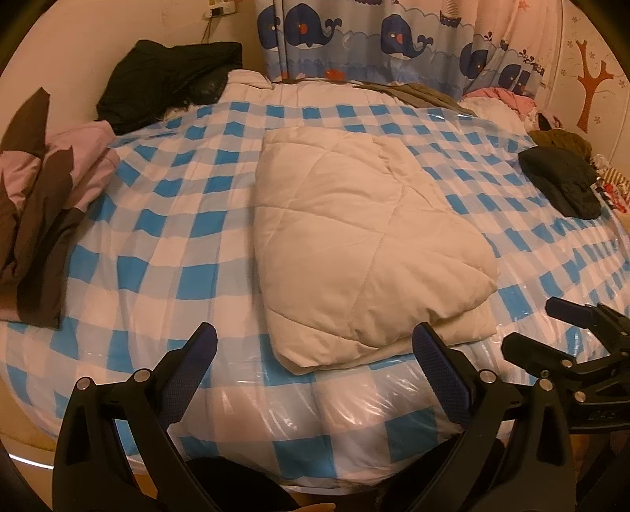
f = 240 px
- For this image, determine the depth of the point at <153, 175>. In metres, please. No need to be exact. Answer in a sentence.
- The camera sees the point at <153, 175> at a depth of 0.42 meters.
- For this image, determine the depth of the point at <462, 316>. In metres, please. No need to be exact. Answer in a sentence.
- The camera sees the point at <462, 316> at a depth of 0.22 meters.
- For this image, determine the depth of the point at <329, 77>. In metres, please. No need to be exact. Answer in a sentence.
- The camera sees the point at <329, 77> at a depth of 0.87 meters.
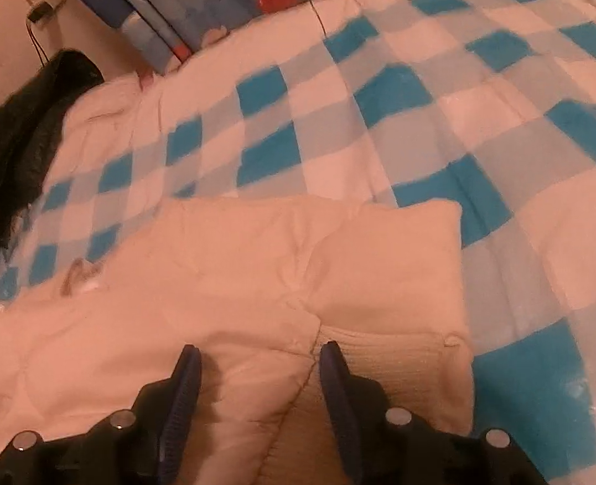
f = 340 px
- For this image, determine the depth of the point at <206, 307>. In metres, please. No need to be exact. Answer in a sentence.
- The camera sees the point at <206, 307> at a depth of 0.14 meters.
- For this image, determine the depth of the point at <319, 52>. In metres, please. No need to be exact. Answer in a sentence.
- The camera sees the point at <319, 52> at a depth of 0.32 meters.
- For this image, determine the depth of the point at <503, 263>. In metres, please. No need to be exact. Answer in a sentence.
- The camera sees the point at <503, 263> at a depth of 0.13 meters.
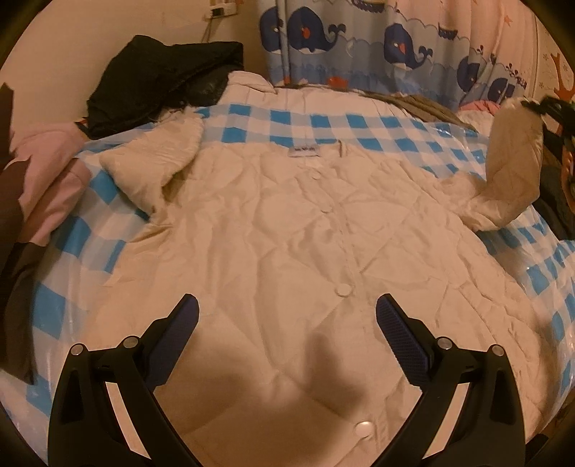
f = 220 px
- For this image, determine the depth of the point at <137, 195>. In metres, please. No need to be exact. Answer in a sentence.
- The camera sees the point at <137, 195> at a depth of 0.25 meters.
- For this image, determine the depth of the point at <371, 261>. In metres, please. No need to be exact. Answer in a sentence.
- The camera sees the point at <371, 261> at a depth of 0.23 meters.
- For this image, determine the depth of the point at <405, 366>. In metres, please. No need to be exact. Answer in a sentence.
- The camera sees the point at <405, 366> at a depth of 0.07 meters.
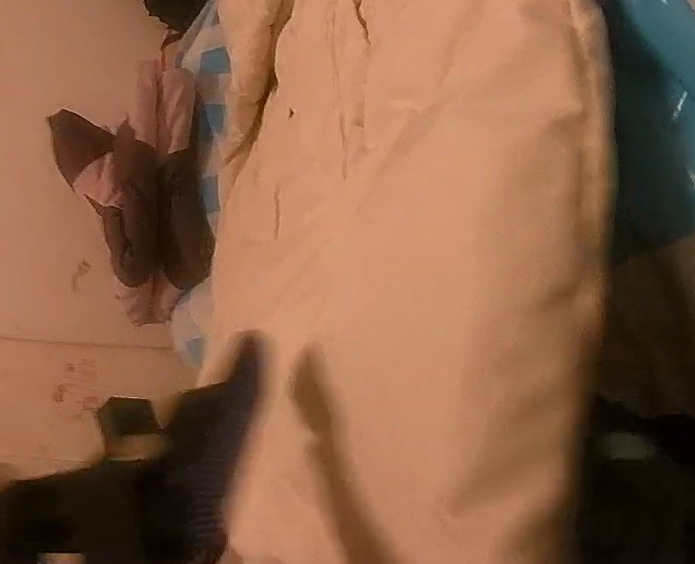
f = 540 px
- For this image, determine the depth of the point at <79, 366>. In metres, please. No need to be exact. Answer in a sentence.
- The camera sees the point at <79, 366> at a depth of 0.95 meters.
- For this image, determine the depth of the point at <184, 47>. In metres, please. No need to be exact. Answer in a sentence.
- The camera sees the point at <184, 47> at a depth of 0.84 meters.
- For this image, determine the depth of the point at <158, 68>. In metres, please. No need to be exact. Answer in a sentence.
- The camera sees the point at <158, 68> at a depth of 0.69 meters.
